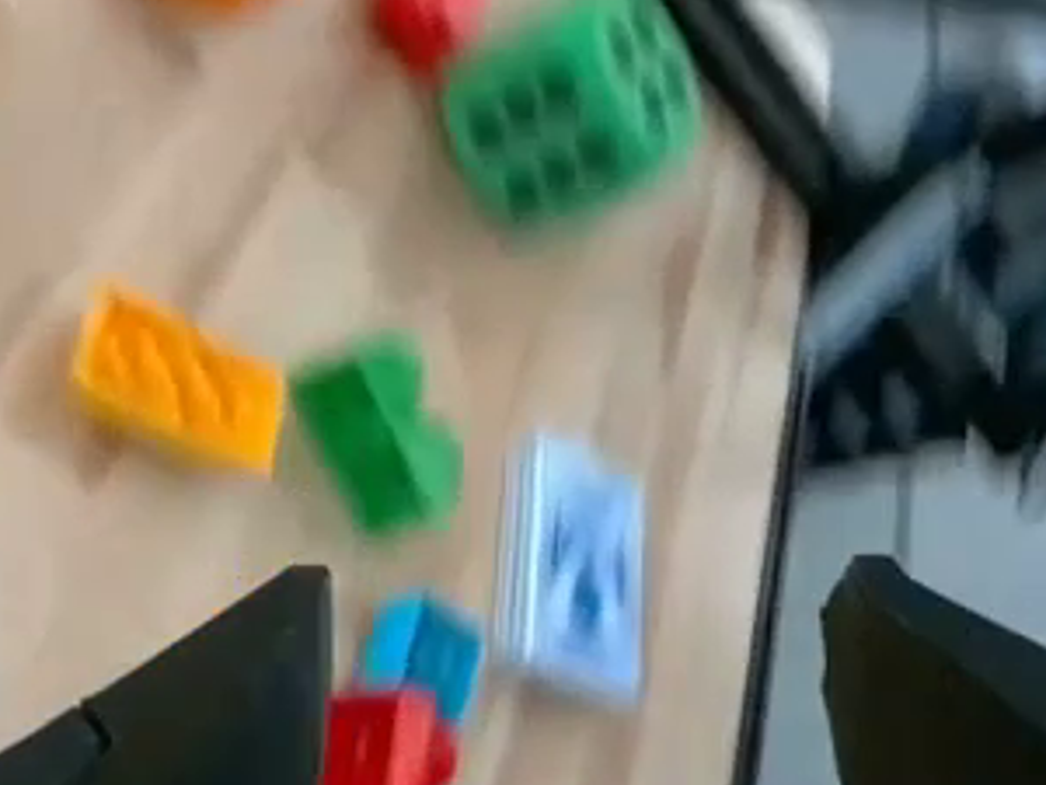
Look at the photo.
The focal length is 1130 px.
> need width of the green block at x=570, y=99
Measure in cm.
10.3 centimeters
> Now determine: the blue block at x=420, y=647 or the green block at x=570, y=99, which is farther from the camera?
the green block
